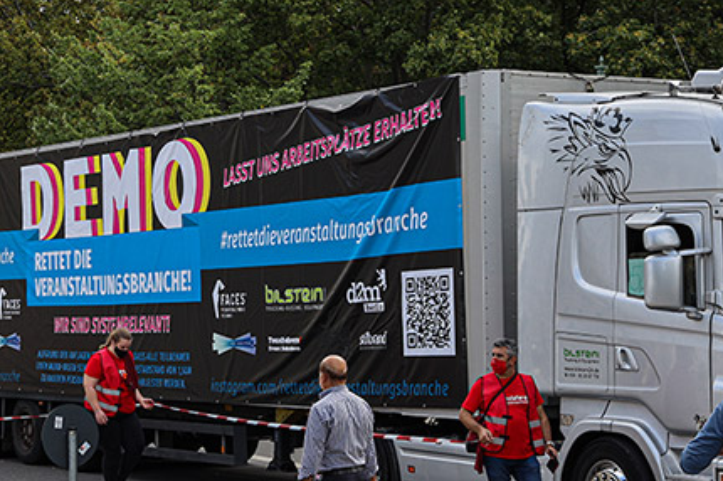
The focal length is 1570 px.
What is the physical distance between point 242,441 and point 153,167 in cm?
329

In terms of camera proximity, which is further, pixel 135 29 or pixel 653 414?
pixel 135 29

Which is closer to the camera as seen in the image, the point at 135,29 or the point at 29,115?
the point at 135,29

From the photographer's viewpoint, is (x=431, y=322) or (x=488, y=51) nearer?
(x=431, y=322)

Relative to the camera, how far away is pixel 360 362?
47.6ft

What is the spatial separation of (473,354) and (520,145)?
5.89 feet

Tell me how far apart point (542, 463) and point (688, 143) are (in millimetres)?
2899

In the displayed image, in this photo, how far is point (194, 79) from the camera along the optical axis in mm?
29058

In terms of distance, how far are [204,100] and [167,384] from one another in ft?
42.2

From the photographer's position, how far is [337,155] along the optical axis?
14953 mm

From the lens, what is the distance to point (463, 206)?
13480 mm

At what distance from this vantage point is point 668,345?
12084 millimetres

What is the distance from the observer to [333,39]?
31.8 meters

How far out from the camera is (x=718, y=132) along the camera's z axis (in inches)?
477

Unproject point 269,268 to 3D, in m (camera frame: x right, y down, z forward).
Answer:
(-0.92, 0.28, 15.70)

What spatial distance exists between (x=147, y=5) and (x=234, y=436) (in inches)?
631

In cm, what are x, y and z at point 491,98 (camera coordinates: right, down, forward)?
(110, -121, 1356)

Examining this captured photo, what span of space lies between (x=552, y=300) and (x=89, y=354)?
23.8 ft

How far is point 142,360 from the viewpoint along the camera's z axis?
57.5ft

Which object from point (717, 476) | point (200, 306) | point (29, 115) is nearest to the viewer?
point (717, 476)

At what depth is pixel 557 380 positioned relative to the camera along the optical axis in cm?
1296

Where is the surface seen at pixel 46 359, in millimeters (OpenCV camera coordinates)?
(-3899, 1466, 19173)

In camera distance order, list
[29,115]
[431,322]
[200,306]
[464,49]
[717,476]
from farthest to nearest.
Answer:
1. [29,115]
2. [464,49]
3. [200,306]
4. [431,322]
5. [717,476]
